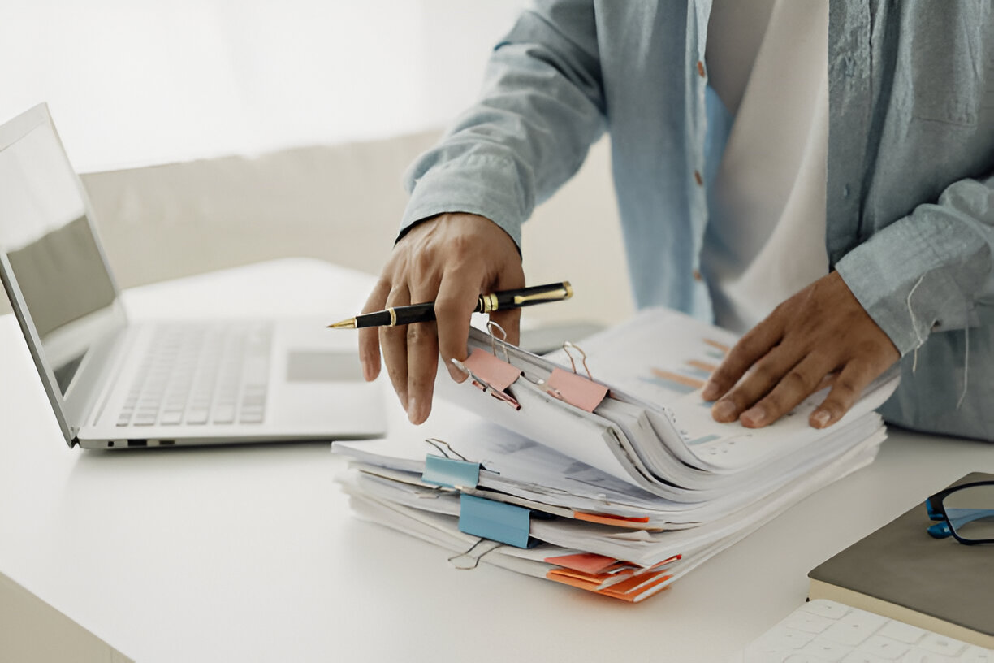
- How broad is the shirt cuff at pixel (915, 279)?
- Close to 0.086 m.
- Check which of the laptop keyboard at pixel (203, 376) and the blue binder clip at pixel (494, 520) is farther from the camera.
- That would be the laptop keyboard.
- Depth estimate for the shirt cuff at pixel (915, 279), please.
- Its depth is about 0.854 m.
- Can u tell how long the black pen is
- Probably 0.137 m.
